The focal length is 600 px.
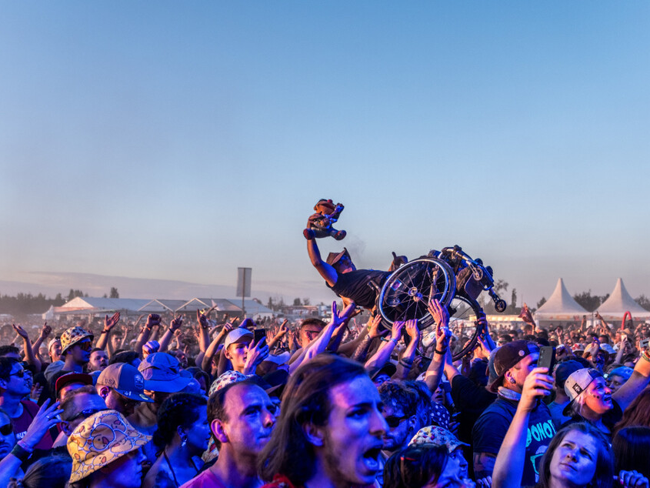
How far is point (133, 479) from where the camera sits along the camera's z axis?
2.98 m

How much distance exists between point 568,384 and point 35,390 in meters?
5.36

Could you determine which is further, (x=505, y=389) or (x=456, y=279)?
(x=456, y=279)

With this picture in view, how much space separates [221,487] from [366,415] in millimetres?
1077

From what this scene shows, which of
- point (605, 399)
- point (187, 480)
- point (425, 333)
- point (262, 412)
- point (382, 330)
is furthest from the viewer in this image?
point (425, 333)

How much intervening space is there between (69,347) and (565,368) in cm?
495

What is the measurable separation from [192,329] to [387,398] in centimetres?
1279

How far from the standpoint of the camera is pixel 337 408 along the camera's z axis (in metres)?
1.82

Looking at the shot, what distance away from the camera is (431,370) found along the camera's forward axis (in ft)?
16.2

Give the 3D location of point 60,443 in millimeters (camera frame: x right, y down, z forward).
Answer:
(-1634, 1234, 3729)

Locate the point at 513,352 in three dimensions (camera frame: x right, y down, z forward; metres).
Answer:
(1.25, 0.72, 3.96)

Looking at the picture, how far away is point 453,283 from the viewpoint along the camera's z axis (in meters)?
6.62

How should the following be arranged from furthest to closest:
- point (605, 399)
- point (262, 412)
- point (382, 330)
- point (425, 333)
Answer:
1. point (425, 333)
2. point (382, 330)
3. point (605, 399)
4. point (262, 412)

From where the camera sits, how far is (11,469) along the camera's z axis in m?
3.29

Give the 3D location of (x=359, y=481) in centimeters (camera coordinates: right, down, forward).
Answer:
(10, 70, 176)

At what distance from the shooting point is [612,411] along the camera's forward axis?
432cm

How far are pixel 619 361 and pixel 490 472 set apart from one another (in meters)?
5.88

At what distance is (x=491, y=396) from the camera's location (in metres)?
4.57

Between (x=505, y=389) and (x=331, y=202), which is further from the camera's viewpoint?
(x=331, y=202)

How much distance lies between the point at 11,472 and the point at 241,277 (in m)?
16.6

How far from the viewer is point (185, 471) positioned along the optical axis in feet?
11.1

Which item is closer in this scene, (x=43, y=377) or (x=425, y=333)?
(x=43, y=377)

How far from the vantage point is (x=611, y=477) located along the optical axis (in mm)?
3065
